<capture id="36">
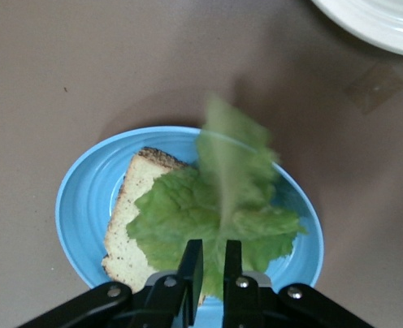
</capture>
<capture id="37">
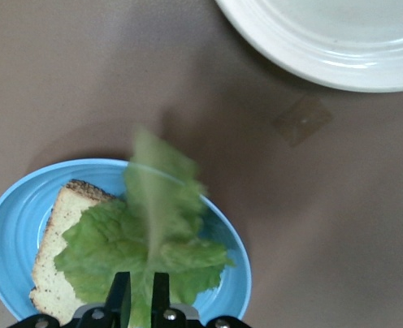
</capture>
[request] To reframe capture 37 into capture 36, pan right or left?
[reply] Left.
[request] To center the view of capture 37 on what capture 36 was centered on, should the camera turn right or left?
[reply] Left.
